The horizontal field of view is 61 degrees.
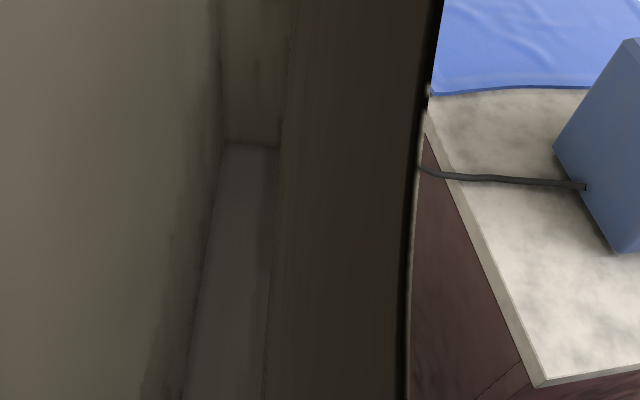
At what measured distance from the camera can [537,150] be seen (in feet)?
1.58

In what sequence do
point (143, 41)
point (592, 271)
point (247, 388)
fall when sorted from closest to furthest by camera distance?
1. point (592, 271)
2. point (143, 41)
3. point (247, 388)

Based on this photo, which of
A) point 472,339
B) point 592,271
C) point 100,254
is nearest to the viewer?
point 592,271

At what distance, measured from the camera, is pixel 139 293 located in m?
0.66

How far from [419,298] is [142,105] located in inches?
14.49

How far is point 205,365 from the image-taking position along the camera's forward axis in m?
1.15

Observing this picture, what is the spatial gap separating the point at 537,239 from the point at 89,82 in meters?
0.38

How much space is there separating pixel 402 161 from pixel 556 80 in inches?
22.79

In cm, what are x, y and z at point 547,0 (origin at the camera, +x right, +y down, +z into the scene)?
(26.6, -23.3, 62.8)

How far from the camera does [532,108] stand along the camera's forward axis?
51.5 centimetres

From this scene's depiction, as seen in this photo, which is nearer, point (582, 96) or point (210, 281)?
point (582, 96)

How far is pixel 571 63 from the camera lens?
1.836 ft

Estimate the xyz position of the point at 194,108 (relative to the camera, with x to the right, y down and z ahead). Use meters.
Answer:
(-0.224, -0.163, 0.959)

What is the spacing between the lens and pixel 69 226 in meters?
0.41

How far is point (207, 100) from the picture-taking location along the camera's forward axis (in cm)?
111.6

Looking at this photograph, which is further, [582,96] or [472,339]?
[582,96]

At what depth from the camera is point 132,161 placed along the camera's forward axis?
57.8 centimetres

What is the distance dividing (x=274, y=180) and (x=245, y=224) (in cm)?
16.5

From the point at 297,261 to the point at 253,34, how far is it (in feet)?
4.02

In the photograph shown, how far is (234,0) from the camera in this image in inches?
46.12

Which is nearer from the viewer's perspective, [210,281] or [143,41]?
[143,41]

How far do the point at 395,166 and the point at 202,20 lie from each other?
1.02 m

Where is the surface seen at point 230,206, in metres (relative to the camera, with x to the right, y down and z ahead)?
(-0.233, 0.017, 1.404)
